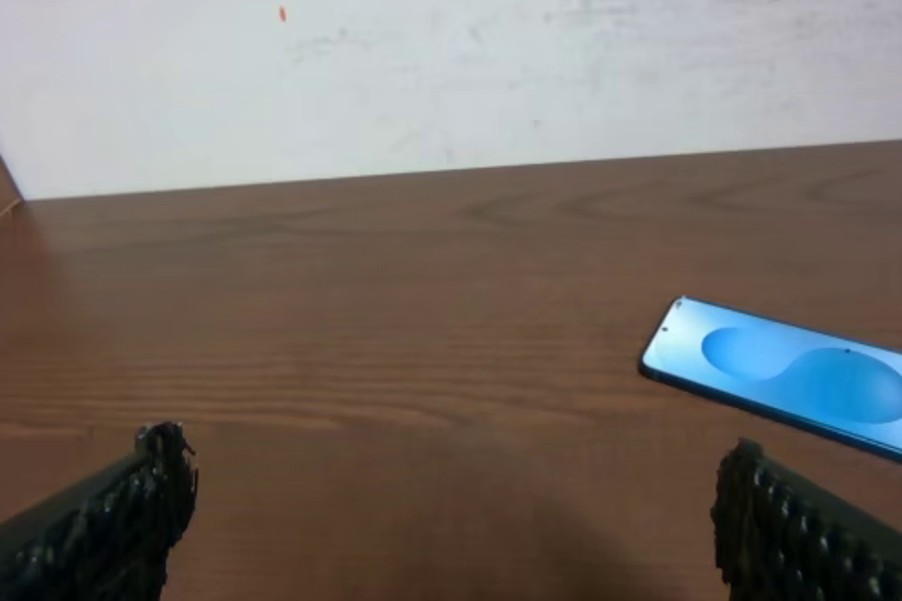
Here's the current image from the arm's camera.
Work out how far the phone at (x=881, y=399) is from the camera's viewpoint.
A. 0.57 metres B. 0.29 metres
B

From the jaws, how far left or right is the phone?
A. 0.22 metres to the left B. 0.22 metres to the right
B

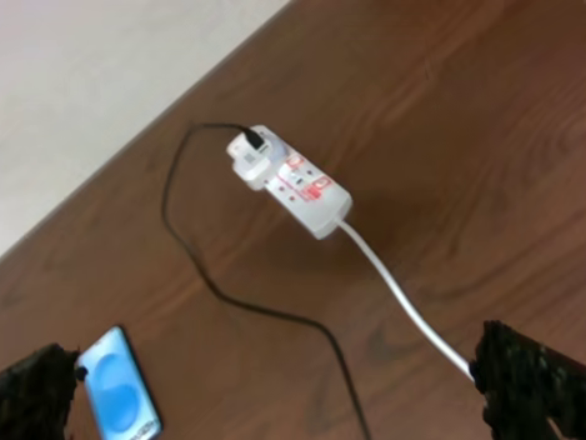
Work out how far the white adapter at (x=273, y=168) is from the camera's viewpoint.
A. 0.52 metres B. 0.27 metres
A

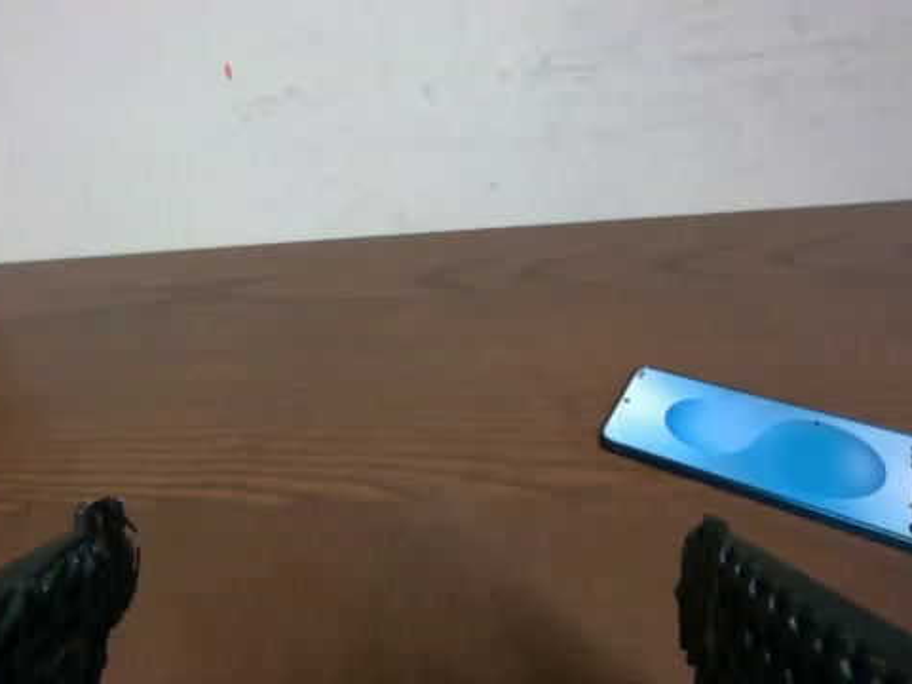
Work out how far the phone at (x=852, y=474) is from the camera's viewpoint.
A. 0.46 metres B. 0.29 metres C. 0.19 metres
B

